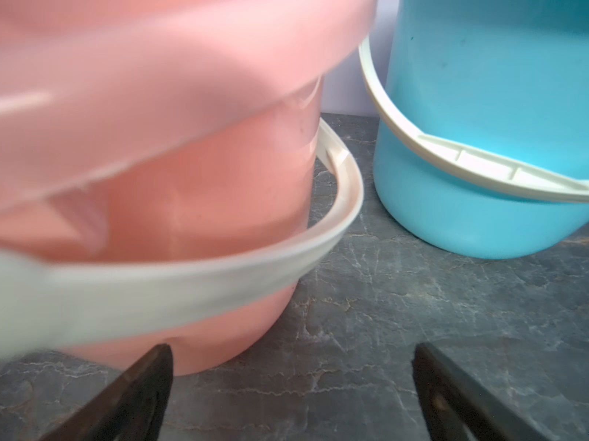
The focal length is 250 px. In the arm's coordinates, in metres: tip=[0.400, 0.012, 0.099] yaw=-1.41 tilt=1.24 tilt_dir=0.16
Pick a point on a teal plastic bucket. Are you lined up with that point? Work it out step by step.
Teal plastic bucket: pixel (514, 77)
Where the gripper would land if lowered straight down: (290, 404)
Gap right in the image ≈ 0.107 m
Gap up in the image ≈ 0.092 m
Image right, in the arm's axes = (cos(yaw), sin(yaw)) = (cos(-1.41), sin(-1.41)) = (0.160, -0.987)
Image up, in the arm's axes = (-sin(yaw), cos(yaw)) = (0.987, 0.160)
Move = gap right × image right + gap up × image up = 0.107 × (0.160, -0.987) + 0.092 × (0.987, 0.160) = (0.108, -0.091) m
New position = tip + move = (0.400, 0.012) + (0.108, -0.091) = (0.508, -0.079) m
Distance to move = √(0.108² + (-0.091)²) = 0.141 m
Lined up (within 0.02 m)? 0.141 ≥ 0.02, so no
